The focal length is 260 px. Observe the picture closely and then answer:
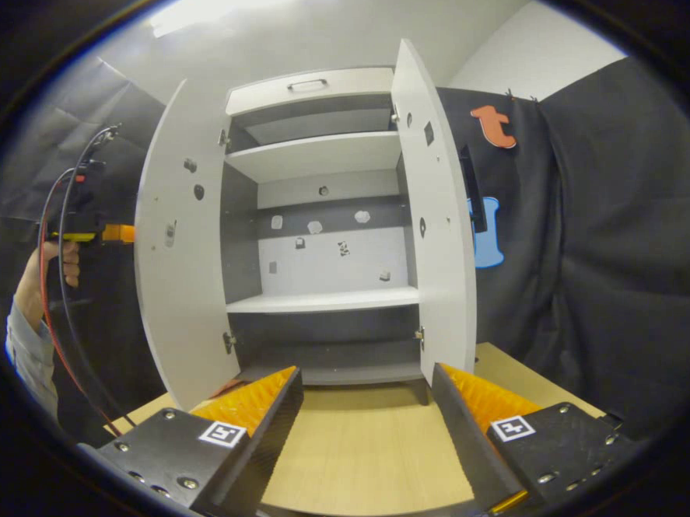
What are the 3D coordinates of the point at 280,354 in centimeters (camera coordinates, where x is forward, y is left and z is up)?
(72.3, 21.0, -34.5)

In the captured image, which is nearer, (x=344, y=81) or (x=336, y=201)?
(x=344, y=81)

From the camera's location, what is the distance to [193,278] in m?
0.44

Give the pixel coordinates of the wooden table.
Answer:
(362,455)

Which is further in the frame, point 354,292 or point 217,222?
point 354,292

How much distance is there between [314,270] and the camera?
86.6 centimetres

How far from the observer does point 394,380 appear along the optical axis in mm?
536

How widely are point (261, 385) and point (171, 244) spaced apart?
0.38m

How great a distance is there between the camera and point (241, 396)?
104 millimetres

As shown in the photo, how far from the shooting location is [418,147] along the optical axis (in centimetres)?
40.9

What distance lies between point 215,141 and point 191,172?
158 millimetres

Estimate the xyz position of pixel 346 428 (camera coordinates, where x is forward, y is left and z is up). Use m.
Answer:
(0.468, 0.006, -0.461)

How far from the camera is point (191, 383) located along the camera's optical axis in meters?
0.34

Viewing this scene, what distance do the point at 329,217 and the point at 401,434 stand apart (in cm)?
77.1

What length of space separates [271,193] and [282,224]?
0.14 m

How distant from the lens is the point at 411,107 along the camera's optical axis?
390mm

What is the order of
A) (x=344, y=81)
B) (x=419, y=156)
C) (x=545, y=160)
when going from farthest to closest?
(x=545, y=160) → (x=344, y=81) → (x=419, y=156)

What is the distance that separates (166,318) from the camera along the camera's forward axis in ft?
1.09
